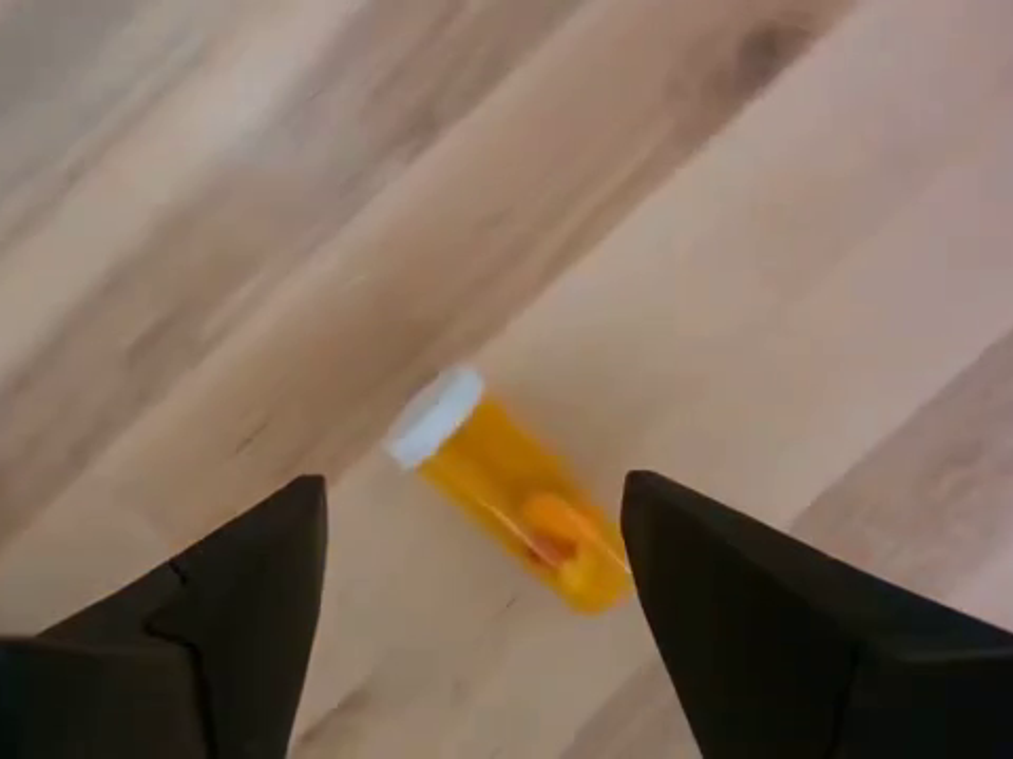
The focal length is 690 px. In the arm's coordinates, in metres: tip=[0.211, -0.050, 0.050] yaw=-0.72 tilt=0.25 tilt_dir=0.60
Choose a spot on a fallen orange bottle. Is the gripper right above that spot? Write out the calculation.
Fallen orange bottle: pixel (509, 490)
Going straight down, the gripper lands at: (444, 447)
Gap right in the picture ≈ 0.016 m
Gap up in the picture ≈ -0.012 m
Picture right, in the arm's axes = (cos(yaw), sin(yaw)) = (cos(-0.72), sin(-0.72)) = (0.752, -0.659)
Picture up, in the arm's axes = (-sin(yaw), cos(yaw)) = (0.659, 0.752)
Move = gap right * picture right + gap up * picture up = 0.016 * (0.752, -0.659) + (-0.012) * (0.659, 0.752) = (0.004, -0.020) m
Target = tip + move = (0.211, -0.050) + (0.004, -0.020) = (0.215, -0.070) m
Length of the move = sqrt(0.004^2 + (-0.020)^2) = 0.02040 m
Lined up (within 0.02 m)? 0.02040 >= 0.02, so no
